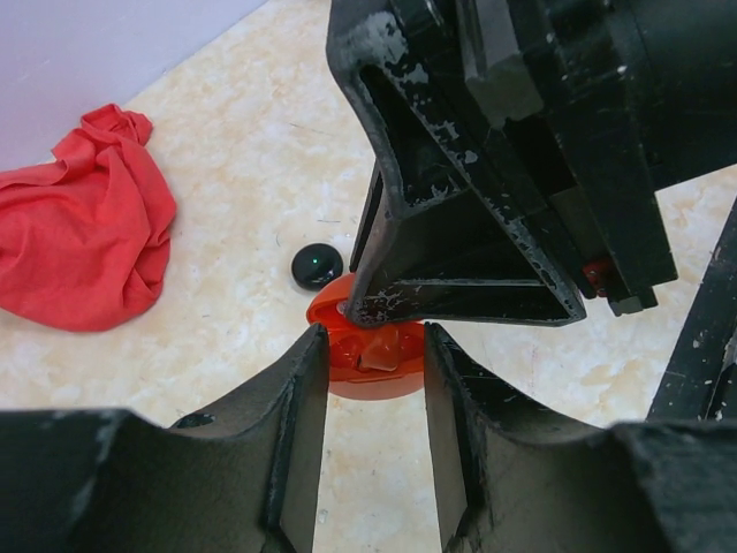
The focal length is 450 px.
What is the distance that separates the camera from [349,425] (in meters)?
0.358

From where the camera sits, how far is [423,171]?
8.8cm

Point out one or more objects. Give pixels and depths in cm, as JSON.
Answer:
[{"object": "red charging case", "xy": [380, 371], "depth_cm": 16.2}]

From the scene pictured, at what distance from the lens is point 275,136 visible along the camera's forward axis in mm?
546

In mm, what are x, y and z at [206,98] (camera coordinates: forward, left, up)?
(598, 225, 239)

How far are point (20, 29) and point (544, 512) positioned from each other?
661 millimetres

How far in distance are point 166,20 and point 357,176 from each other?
371mm

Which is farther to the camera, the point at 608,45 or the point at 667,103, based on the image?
the point at 667,103

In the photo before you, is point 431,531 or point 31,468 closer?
point 31,468

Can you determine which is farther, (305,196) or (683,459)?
(305,196)

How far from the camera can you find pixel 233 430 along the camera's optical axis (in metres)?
0.065

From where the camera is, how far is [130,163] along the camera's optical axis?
477 mm

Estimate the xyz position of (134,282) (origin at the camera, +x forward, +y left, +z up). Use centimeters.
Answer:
(41.2, 22.1, -0.5)

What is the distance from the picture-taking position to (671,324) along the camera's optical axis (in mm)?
379

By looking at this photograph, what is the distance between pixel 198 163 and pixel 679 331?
1.721ft

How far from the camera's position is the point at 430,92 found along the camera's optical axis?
6.5cm

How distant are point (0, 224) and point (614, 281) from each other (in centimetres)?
48.2

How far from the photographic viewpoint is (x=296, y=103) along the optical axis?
0.577 m
